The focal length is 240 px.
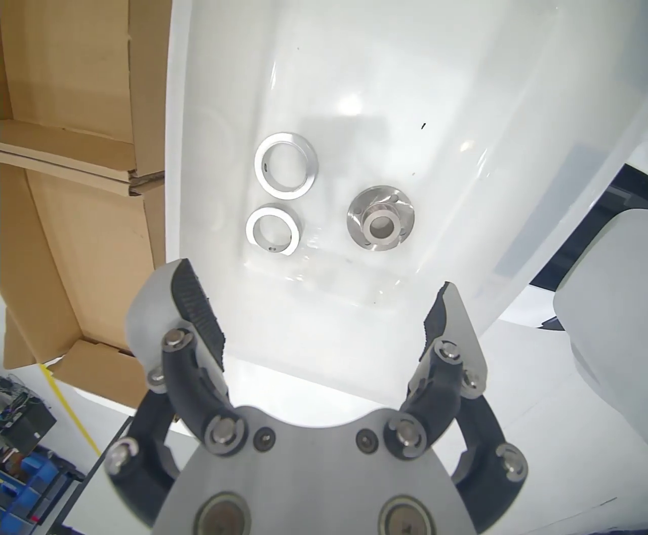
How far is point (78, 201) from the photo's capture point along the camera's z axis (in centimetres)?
24.1

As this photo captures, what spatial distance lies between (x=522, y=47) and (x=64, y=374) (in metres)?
0.613

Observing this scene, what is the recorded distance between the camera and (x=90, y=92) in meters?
0.187

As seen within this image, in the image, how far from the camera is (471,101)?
0.528 ft

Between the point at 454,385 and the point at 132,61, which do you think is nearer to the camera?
the point at 454,385

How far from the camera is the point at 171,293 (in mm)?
91

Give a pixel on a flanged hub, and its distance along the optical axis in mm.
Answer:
(381, 218), 189 mm

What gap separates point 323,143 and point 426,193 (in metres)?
0.092

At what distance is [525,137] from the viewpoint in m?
0.166

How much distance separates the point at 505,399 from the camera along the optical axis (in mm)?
1286

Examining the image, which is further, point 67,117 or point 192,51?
point 67,117

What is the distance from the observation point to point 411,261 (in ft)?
0.749

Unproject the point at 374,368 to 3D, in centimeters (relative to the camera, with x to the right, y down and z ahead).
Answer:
(7.8, 12.8, 31.5)

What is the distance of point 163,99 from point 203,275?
0.554 ft

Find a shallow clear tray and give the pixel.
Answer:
(456, 167)

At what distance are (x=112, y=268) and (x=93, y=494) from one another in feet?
2.182

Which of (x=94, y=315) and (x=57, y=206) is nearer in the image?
(x=57, y=206)

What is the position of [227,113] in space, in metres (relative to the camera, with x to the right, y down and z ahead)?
(-0.070, -0.124, 0.186)

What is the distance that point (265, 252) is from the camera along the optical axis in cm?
22.7
